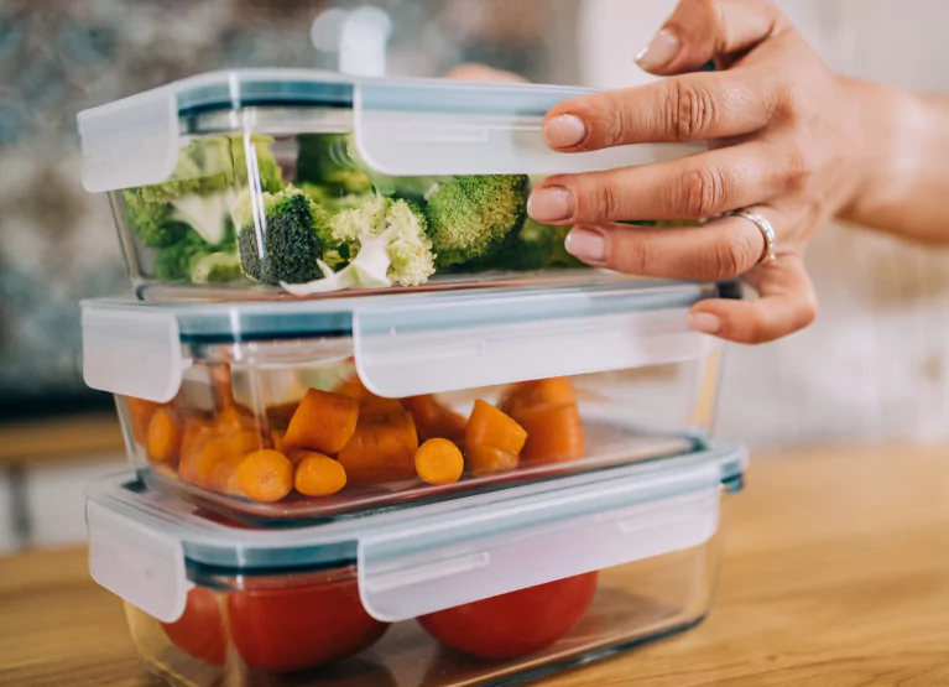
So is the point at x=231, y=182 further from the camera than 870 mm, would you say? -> No
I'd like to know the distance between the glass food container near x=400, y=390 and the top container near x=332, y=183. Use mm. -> About 67 mm
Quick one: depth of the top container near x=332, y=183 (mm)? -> About 426 mm
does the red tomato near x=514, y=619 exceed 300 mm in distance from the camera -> Yes
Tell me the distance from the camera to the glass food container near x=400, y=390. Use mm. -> About 430 mm
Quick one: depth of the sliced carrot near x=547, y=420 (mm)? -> About 467 mm
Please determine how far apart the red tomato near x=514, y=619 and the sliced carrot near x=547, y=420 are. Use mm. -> About 67 mm
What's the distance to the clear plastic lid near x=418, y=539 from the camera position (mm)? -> About 431 mm
